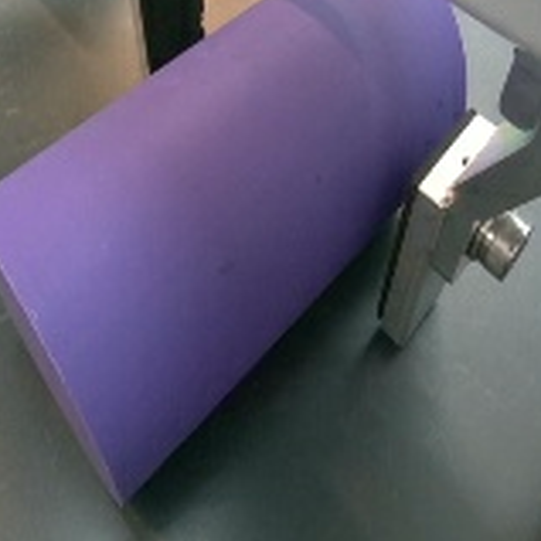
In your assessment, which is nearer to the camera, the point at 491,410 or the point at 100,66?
the point at 491,410

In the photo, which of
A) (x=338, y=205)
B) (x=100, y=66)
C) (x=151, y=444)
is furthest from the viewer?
(x=100, y=66)

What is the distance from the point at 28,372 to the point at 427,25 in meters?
0.119

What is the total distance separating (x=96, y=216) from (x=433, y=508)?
83mm

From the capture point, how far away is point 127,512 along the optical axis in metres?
0.110

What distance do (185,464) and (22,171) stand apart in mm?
59

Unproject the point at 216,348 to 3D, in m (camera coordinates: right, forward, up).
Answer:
(-0.010, 0.096, -0.011)

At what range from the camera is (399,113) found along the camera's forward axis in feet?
0.442

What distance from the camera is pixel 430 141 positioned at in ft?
0.468

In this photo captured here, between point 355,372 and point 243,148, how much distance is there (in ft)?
0.158

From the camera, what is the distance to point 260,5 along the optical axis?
0.455 feet

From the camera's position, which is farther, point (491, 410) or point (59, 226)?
point (491, 410)

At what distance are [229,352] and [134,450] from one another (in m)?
0.021

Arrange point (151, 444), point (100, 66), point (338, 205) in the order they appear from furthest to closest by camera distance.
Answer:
point (100, 66) > point (338, 205) > point (151, 444)

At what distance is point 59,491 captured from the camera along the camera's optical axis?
0.364 feet

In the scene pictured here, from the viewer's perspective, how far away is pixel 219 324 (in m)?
0.096

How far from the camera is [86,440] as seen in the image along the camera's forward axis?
0.321 ft

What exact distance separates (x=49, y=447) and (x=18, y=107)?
0.088 meters

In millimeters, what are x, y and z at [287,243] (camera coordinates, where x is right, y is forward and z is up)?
(3, 104, 4)

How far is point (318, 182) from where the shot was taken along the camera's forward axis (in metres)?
0.113

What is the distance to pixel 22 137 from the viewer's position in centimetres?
15.6

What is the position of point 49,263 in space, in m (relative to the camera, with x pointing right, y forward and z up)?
(-0.041, 0.097, 0.001)

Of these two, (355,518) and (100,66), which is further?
(100,66)
